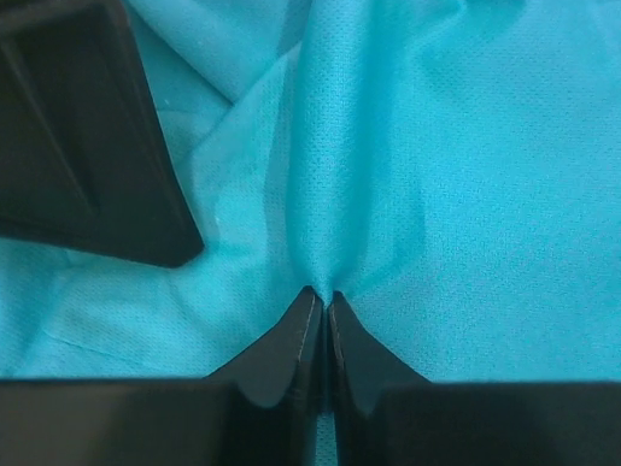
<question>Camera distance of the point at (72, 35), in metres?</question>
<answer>0.103 metres</answer>
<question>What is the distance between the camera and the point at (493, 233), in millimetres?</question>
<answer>163 millimetres</answer>
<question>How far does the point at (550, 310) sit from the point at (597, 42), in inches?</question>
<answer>3.9 inches</answer>
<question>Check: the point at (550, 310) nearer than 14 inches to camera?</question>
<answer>yes</answer>
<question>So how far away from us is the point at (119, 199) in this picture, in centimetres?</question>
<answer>12.6 centimetres</answer>
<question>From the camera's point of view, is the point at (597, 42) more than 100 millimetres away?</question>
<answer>yes</answer>
